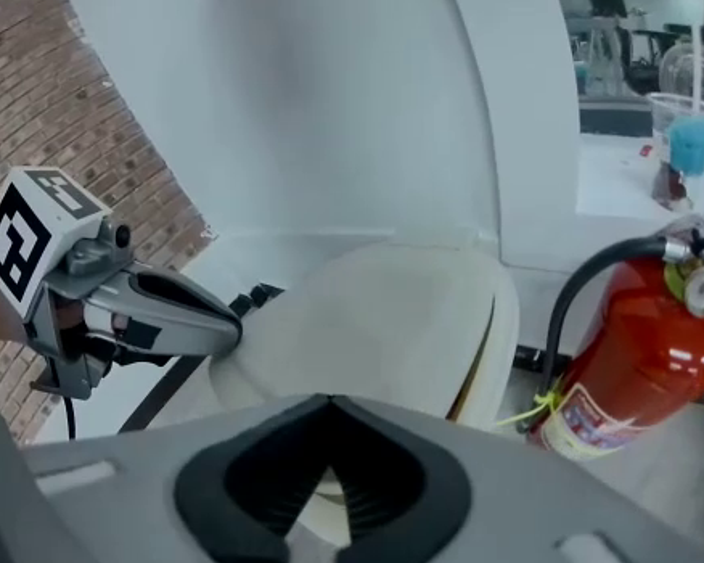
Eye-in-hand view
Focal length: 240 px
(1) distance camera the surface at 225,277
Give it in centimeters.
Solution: 96.9 centimeters.
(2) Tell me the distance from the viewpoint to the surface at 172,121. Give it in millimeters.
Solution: 508 millimeters.
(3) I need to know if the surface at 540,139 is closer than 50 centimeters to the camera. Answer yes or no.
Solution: Yes.
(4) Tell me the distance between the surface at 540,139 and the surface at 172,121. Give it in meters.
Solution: 0.829 meters.
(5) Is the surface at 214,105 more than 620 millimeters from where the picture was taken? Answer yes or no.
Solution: No.
